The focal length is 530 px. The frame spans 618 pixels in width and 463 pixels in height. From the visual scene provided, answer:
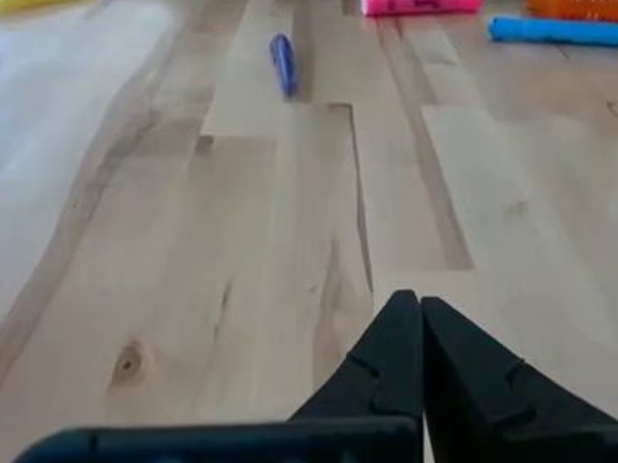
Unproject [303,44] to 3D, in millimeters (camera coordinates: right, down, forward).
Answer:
(-3, -146, 412)

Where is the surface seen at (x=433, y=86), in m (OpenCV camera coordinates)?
(0.085, -0.099, 0.352)

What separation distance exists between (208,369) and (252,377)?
0.015m

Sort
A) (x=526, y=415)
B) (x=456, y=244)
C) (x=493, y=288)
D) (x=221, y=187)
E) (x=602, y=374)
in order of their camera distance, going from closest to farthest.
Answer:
(x=526, y=415)
(x=602, y=374)
(x=493, y=288)
(x=456, y=244)
(x=221, y=187)

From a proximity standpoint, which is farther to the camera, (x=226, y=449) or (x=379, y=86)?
(x=379, y=86)

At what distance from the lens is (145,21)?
1.462 ft

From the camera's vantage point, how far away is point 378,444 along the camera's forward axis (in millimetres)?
35

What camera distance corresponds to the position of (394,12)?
0.468 m

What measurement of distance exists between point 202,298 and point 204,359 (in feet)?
0.101

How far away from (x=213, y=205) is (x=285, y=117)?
0.093m

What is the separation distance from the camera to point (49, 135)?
0.989 feet

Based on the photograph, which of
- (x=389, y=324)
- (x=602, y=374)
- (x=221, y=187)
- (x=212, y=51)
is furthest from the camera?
(x=212, y=51)

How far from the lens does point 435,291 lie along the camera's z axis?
19.7cm

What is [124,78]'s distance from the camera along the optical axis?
0.360 metres

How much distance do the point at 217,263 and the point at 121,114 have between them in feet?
0.490

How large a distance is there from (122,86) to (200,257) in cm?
18.1

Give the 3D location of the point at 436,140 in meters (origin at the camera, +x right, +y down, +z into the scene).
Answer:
(0.074, -0.052, 0.295)

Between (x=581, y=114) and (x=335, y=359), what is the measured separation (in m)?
0.253

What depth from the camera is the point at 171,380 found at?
0.563ft

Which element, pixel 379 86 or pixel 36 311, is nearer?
pixel 36 311

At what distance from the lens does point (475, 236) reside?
227 mm

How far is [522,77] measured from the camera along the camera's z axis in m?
0.369

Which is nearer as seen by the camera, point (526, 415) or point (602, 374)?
point (526, 415)
